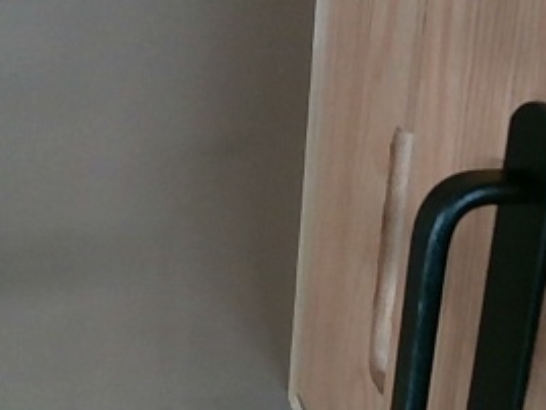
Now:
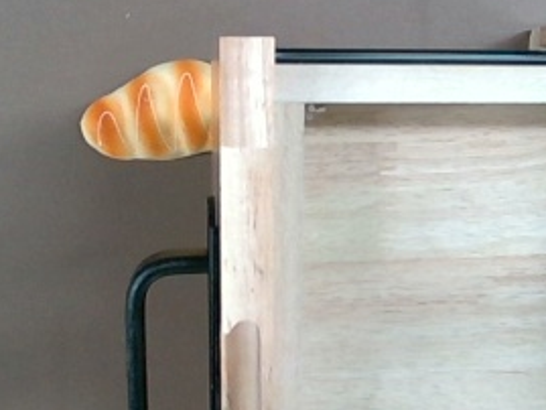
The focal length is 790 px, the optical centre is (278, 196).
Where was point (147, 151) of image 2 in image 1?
out of view
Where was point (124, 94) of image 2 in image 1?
out of view
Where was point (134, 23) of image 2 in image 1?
out of view
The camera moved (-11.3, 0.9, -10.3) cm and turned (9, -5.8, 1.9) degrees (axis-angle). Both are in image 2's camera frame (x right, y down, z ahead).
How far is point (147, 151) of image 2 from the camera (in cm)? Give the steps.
Same point in image 1: out of view, so can't triangulate
Depth by eye ~ 51.2 cm
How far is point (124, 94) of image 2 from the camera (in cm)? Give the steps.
Same point in image 1: out of view, so can't triangulate
Depth by eye ~ 50.6 cm
